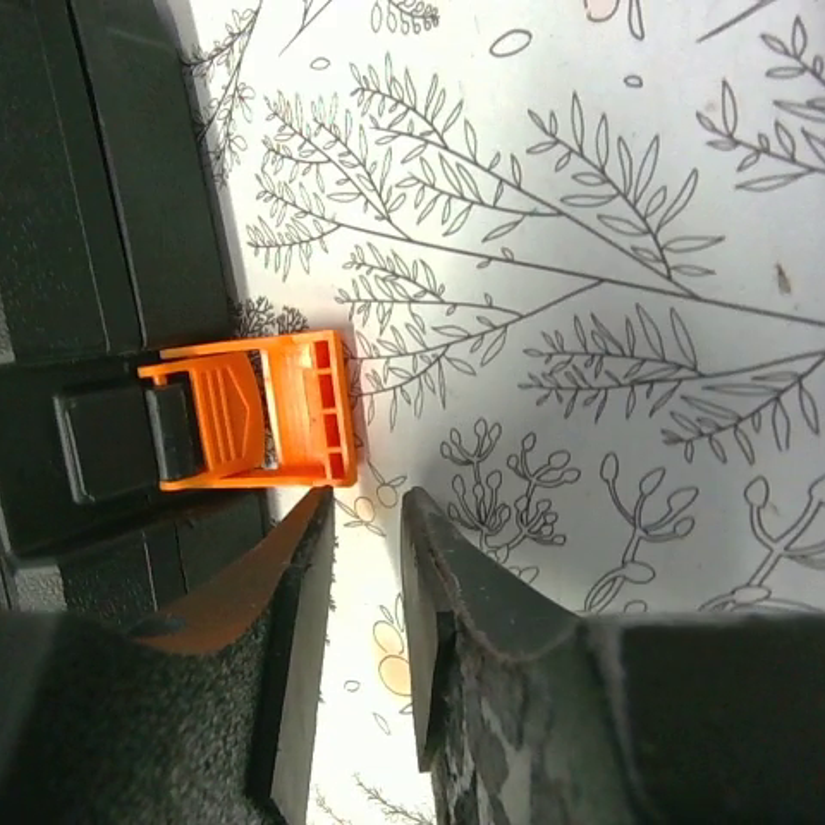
end effector to the black tool case located at [14, 227] axial (cm)	3.5
the black tool case located at [14, 227] L/R	left
